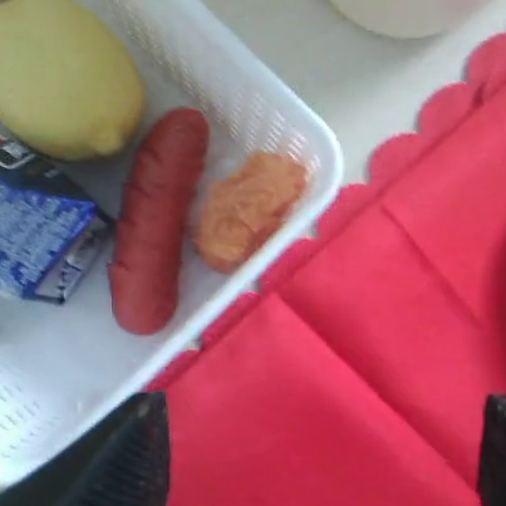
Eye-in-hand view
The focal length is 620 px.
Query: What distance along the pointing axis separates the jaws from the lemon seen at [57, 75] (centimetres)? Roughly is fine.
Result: The approach depth from the fingertips to the lemon seen at [57, 75] is about 13cm.
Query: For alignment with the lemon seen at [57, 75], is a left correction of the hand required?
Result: yes
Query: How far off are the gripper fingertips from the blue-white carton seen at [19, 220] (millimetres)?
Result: Measured from the fingertips, the blue-white carton seen at [19, 220] is 154mm away.
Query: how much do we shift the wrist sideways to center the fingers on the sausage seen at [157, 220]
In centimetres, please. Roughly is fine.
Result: The side offset from the fingertips to the sausage seen at [157, 220] works out to 7cm left.
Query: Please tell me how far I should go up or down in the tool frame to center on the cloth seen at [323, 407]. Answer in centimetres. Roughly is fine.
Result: In the end effector's frame, the vertical correction needed to align with the cloth seen at [323, 407] is 8cm down.
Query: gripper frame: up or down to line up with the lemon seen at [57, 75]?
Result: In the tool frame, the vertical direction toward the lemon seen at [57, 75] is up.
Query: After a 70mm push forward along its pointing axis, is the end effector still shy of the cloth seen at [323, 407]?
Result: yes
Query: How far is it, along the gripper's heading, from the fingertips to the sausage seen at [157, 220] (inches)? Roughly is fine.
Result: Measured along the approach axis, the fingertips are short of the sausage seen at [157, 220] by 5in.
